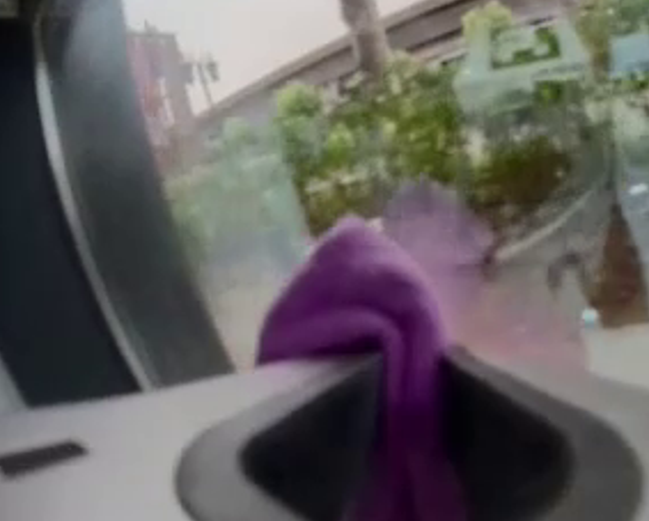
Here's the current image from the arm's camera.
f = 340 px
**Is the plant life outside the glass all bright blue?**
No, the plants outside the glass are green.

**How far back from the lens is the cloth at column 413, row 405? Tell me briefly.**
Somewhere near 10.6cm.

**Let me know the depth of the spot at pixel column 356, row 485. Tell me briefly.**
10.5cm, roughly.

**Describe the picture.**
A gripper holds a purple cloth up near a window, with green bushes, a tree trunk and a curved structure visible outside.

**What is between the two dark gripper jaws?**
A purple cloth.

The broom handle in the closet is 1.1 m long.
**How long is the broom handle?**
1.1 m

